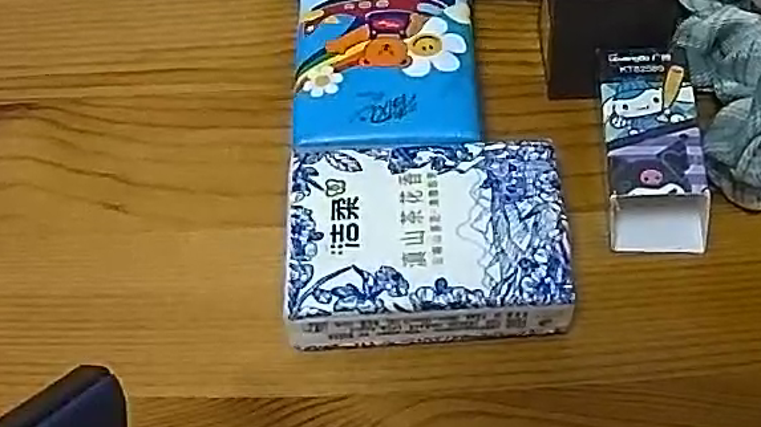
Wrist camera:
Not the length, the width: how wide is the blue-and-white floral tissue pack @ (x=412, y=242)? 0.062 metres
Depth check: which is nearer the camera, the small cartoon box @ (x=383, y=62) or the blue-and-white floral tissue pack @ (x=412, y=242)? the blue-and-white floral tissue pack
